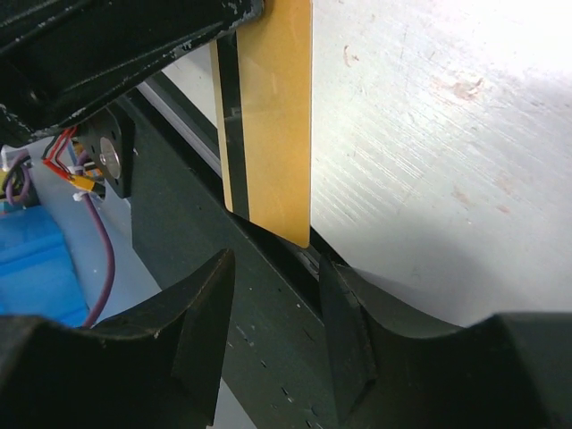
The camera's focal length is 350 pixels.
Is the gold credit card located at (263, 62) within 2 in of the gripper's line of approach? Nope
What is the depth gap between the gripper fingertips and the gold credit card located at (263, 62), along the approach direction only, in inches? 1.5 in
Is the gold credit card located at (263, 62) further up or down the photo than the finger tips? Up
